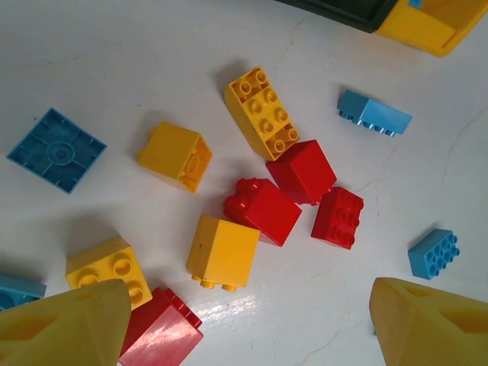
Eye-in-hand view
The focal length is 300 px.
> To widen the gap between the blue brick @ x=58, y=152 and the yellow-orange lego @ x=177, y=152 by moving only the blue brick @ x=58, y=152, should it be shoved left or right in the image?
Left.
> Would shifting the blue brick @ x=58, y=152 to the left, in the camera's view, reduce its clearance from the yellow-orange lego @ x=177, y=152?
No.
